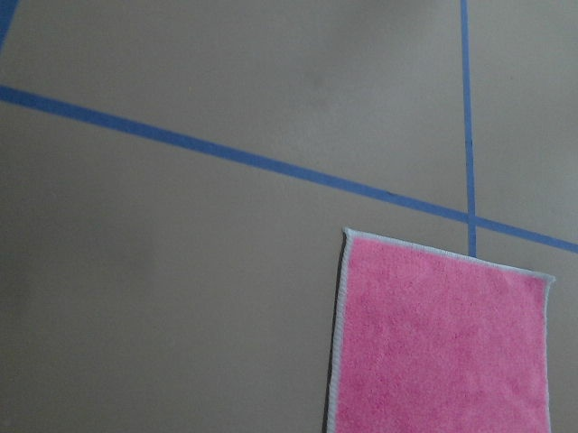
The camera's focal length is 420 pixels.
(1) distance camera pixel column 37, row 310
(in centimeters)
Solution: 23.6cm
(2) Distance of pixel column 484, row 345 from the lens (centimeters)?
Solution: 37.3cm
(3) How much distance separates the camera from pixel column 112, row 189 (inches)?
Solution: 10.5in
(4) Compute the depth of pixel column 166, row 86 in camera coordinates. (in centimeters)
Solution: 29.6cm
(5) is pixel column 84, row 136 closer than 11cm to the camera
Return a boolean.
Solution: False
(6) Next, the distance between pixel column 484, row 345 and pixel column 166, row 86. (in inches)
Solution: 13.4in
